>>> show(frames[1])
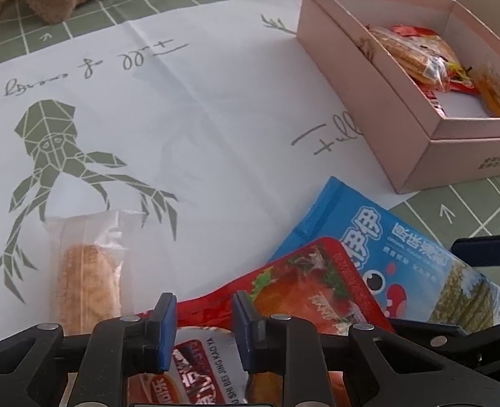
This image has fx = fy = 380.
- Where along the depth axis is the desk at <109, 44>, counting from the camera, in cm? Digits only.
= 31.4
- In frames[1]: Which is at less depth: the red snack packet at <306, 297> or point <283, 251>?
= red snack packet at <306, 297>
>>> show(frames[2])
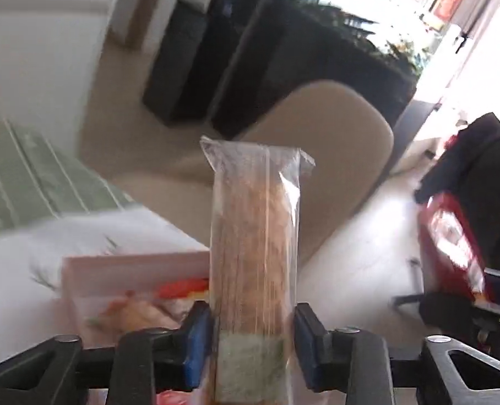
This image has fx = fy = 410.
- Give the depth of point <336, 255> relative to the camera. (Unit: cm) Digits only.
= 202.2
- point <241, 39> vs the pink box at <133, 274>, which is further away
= point <241, 39>
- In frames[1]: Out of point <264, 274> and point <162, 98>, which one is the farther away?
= point <162, 98>
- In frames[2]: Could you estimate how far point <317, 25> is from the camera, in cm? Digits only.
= 196.1
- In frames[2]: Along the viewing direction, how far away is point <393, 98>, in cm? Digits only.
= 178.2
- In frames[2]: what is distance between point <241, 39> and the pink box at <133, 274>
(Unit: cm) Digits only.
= 206.1
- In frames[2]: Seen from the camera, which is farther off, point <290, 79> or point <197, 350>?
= point <290, 79>
